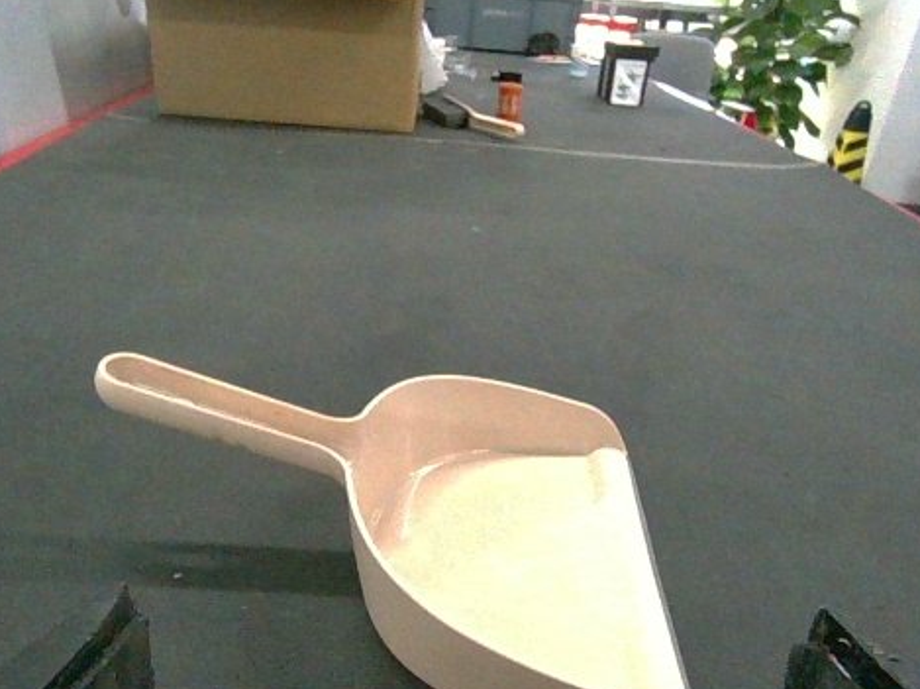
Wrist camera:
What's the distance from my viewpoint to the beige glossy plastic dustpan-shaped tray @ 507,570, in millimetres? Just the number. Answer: 416
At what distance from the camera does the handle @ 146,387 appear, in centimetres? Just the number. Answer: 38.8
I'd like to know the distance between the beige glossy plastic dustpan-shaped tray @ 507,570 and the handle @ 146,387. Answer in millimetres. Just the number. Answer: 206
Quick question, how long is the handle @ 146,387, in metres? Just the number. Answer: 0.126
